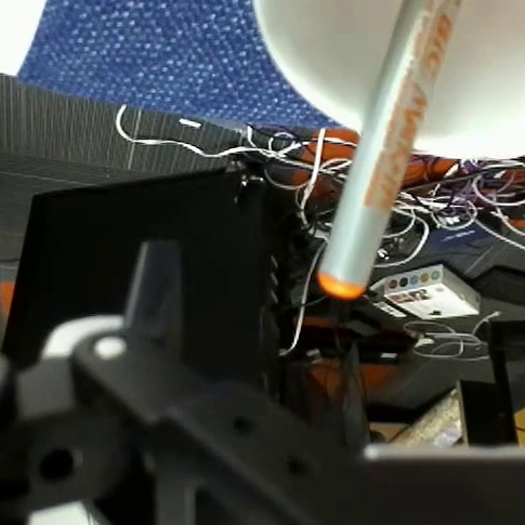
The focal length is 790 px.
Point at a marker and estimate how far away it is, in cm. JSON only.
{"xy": [405, 74], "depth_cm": 14.2}
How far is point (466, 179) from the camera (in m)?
1.629
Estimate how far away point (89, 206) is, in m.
1.707
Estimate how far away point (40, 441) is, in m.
0.112
